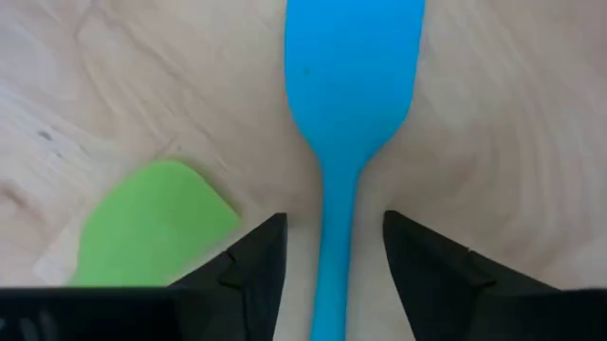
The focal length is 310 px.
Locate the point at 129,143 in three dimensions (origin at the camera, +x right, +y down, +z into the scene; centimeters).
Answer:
(-6.1, -1.0, 10.6)

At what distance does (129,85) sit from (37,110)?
37 millimetres

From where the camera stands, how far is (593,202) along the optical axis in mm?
97

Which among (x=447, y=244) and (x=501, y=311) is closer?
(x=501, y=311)

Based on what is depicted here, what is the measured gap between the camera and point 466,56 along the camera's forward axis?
87 mm

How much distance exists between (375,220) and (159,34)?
0.09m

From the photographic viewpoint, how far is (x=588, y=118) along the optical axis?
8.9 cm

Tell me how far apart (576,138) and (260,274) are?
10.0 centimetres

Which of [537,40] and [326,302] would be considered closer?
[537,40]

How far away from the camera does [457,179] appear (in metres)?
0.10

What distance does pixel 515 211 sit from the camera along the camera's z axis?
10.0cm

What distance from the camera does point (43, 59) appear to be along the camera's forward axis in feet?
0.33

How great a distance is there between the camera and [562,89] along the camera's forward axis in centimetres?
8.7

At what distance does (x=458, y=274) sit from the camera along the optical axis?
0.206 ft

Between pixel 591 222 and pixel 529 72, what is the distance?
0.06 meters

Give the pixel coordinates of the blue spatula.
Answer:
[351, 104]

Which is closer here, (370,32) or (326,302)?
(370,32)

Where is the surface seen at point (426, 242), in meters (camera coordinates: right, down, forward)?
(0.031, 0.018, 0.079)
